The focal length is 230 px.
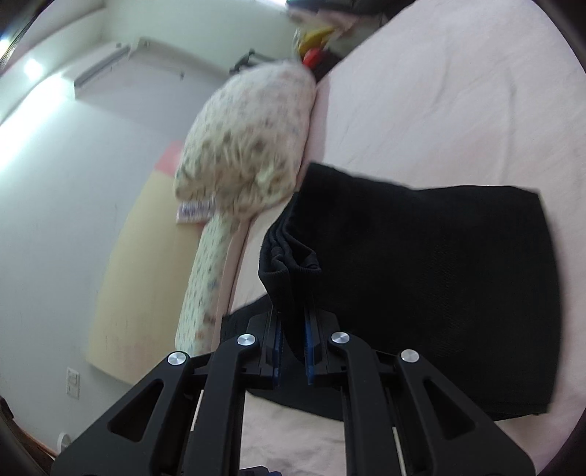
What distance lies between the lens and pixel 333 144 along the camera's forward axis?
0.538 m

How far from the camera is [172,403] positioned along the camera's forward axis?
1.75 inches

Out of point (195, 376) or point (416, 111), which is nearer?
point (195, 376)

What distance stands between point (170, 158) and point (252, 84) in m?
0.856

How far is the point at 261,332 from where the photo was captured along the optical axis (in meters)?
0.087

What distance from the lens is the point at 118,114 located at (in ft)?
3.485

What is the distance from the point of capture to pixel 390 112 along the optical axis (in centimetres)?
38.4

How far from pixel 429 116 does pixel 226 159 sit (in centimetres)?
49.9

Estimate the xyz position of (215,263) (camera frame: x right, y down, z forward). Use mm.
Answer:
(-265, 86, 741)

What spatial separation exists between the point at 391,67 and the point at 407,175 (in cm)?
37.7

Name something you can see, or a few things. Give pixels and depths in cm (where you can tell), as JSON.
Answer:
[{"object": "pants", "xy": [421, 286]}, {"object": "floral pillow", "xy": [249, 147], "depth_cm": 52.8}]

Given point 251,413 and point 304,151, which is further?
point 304,151

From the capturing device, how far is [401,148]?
33.2cm

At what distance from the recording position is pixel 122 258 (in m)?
0.877

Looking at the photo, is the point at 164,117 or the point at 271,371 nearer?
the point at 271,371

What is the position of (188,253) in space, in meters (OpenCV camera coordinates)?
(-0.539, 0.075, 1.080)

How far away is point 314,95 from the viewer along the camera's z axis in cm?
74.9

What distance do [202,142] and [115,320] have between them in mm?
880
